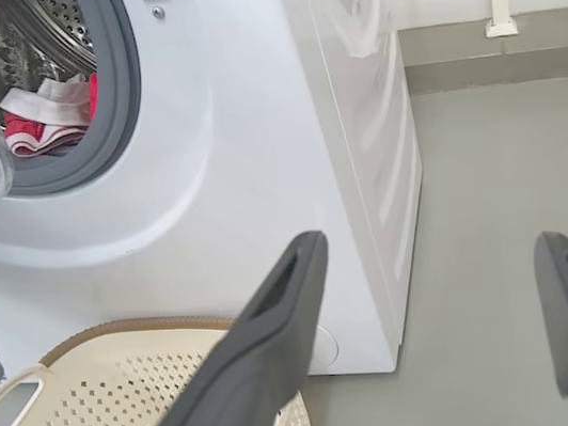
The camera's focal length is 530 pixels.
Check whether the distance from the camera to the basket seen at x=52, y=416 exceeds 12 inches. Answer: Yes.
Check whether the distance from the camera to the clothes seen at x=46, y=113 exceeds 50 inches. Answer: No.
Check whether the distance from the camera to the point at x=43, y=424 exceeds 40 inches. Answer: No.
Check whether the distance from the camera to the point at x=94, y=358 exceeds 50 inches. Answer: No.
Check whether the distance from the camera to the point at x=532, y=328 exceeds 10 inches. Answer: Yes.
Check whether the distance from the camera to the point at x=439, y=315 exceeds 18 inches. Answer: Yes.
